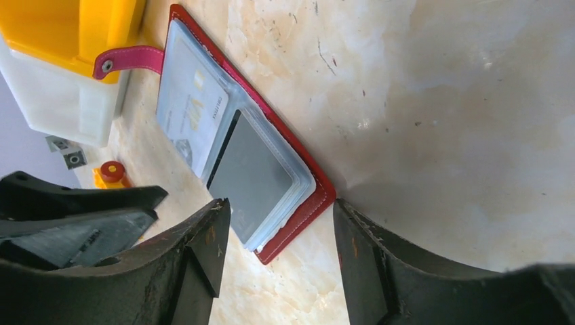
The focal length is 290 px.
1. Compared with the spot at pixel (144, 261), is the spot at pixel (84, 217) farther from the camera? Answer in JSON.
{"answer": true}
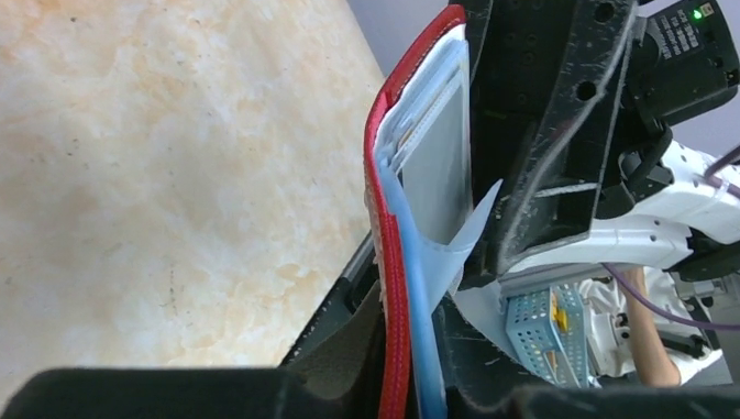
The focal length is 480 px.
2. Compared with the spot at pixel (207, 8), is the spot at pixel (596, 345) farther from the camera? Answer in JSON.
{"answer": true}
